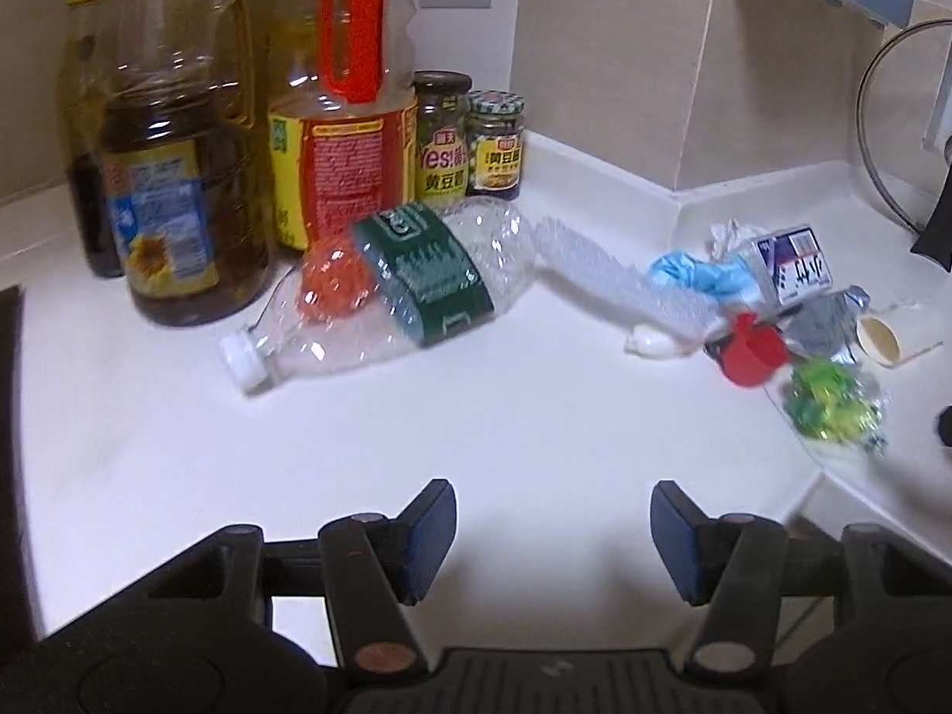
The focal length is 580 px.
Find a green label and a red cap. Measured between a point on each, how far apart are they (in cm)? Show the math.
Green label: at (413, 253), depth ~ 35.2 cm
Red cap: at (754, 351), depth ~ 35.1 cm
Gap across the image ~ 22.2 cm
Depth gap = 35.2 - 35.1 = 0.1 cm
Total distance = sqrt(gap across the image**2 + depth gap**2) = sqrt(22.2**2 + 0.1**2) = 22.2 cm
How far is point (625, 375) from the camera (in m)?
0.357
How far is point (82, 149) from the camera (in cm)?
31.5
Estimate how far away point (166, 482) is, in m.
0.241
